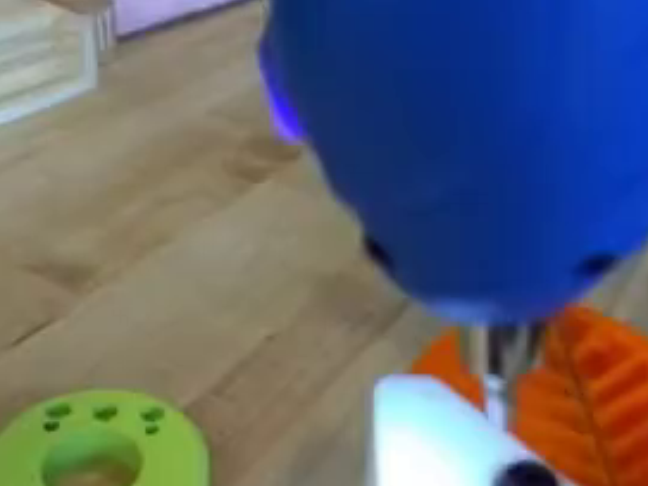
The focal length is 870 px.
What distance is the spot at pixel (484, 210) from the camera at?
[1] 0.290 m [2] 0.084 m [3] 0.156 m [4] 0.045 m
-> 2
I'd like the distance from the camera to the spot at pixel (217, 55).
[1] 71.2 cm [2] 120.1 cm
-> 1
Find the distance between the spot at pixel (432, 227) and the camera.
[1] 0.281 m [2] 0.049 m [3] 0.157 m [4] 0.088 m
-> 4
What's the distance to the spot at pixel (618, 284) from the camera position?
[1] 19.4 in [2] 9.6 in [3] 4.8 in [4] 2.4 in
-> 1
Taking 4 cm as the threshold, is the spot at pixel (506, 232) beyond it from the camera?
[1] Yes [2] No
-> 1
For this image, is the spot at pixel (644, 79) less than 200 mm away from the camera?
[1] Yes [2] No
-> 1
